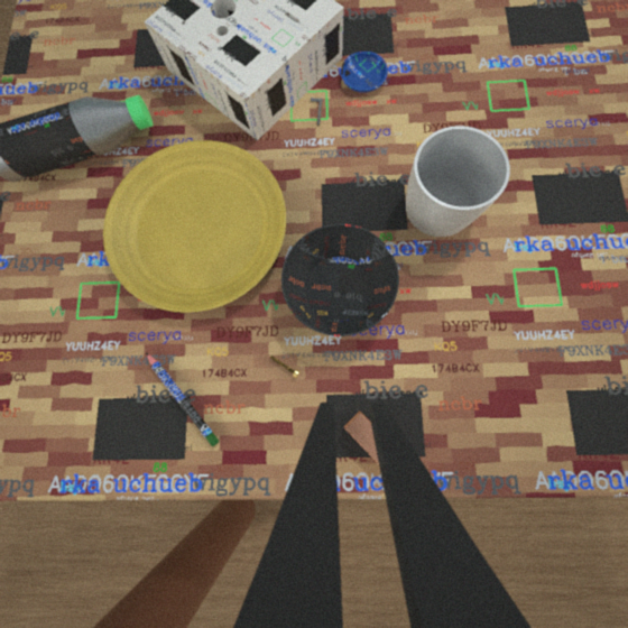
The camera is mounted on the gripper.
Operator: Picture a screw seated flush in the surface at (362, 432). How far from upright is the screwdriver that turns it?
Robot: Approx. 0°.
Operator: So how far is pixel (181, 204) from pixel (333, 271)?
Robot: Approx. 179 mm.
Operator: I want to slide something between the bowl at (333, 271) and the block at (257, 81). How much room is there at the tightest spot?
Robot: Approx. 142 mm.
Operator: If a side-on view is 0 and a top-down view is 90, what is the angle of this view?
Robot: Approx. 78°.
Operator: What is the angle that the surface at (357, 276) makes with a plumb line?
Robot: Approx. 90°.
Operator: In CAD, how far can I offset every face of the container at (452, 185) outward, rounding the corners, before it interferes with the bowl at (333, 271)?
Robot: Approx. 46 mm.
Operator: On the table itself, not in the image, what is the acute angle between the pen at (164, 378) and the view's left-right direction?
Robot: Approx. 49°.
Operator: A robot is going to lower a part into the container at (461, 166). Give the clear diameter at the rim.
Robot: Approx. 75 mm.
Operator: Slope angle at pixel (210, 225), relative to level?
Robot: Approx. 0°.
